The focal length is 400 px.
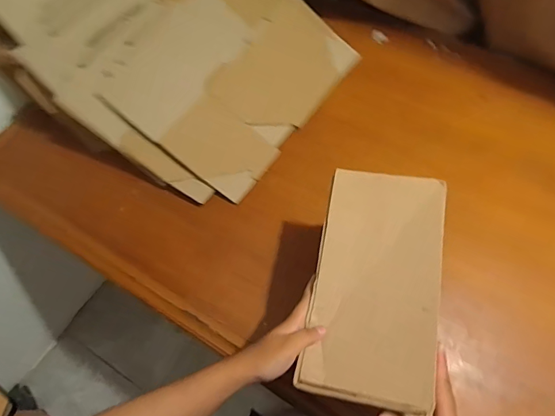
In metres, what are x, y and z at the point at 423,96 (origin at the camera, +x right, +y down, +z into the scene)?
(0.289, -0.222, 0.822)

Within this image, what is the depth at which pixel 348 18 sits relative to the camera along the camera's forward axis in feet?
2.95

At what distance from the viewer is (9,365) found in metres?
1.17

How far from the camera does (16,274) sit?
110.6 cm

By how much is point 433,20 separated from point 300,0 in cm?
27.6

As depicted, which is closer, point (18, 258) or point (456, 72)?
point (456, 72)

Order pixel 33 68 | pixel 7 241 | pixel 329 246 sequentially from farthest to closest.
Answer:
1. pixel 7 241
2. pixel 33 68
3. pixel 329 246

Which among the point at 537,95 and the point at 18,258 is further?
the point at 18,258

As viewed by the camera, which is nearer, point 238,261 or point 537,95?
point 238,261

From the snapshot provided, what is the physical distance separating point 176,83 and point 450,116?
0.52 metres

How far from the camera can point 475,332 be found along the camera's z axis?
23.09 inches

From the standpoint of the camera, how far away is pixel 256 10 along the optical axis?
80.3cm

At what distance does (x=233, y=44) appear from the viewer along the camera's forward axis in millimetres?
772

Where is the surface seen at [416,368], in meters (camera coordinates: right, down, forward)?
(0.142, 0.166, 0.422)

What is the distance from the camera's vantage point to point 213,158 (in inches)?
28.22

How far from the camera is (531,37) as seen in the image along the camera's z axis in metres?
0.76

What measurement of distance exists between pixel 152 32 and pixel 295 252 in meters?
0.48

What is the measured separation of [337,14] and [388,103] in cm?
25.0

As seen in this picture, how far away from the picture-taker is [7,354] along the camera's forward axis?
3.800ft

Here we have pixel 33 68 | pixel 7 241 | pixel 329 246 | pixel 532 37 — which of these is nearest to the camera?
pixel 329 246

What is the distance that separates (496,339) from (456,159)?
0.33 meters

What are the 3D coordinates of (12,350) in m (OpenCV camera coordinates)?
(-0.800, 0.429, 1.167)

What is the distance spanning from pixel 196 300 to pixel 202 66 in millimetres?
422
